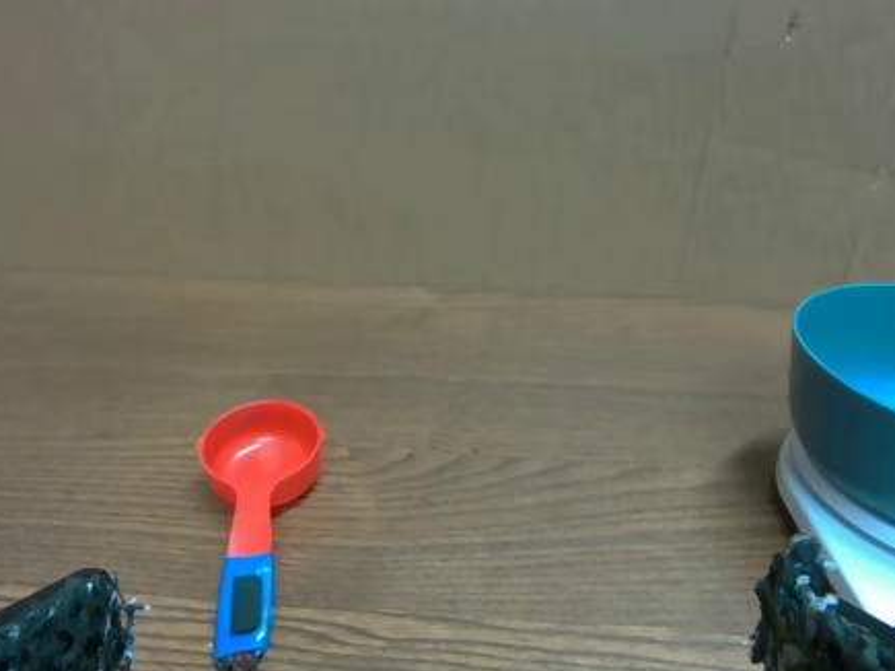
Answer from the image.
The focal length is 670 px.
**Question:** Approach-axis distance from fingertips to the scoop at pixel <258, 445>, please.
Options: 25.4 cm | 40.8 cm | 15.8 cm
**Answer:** 25.4 cm

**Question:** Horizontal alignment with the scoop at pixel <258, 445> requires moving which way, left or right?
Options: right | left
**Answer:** left

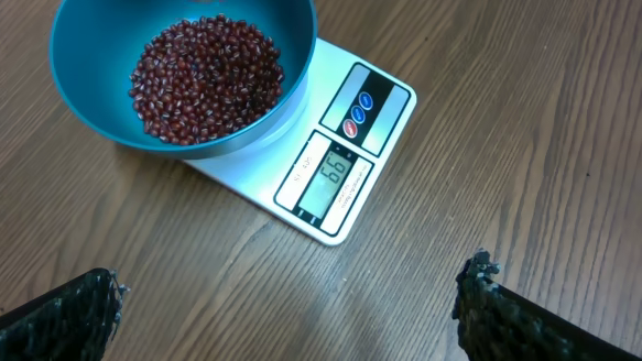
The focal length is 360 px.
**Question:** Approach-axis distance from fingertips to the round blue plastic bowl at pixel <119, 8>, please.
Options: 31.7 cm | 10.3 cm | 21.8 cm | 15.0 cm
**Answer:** 21.8 cm

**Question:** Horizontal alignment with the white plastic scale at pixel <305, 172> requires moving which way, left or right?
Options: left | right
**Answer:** right

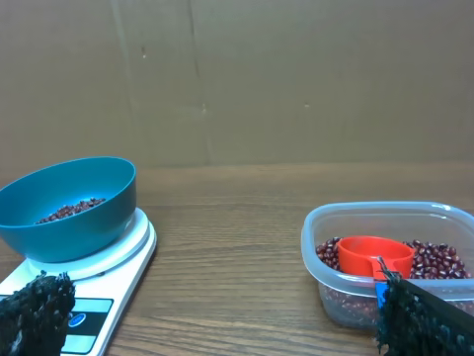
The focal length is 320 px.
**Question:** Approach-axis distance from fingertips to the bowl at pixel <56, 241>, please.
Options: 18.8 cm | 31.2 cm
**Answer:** 18.8 cm

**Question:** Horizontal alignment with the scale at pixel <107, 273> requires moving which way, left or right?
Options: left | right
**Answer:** left

